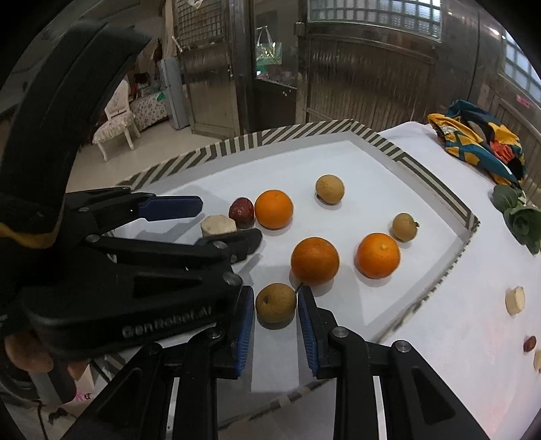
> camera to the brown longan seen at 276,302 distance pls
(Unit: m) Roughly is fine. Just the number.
0.11
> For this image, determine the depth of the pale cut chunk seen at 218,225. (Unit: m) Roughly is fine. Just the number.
0.15
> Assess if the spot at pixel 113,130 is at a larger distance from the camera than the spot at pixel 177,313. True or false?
true
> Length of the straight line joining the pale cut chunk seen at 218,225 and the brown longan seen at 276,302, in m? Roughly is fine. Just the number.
0.07
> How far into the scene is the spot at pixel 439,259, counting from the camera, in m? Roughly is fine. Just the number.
0.15
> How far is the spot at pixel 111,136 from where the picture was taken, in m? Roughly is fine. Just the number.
1.75
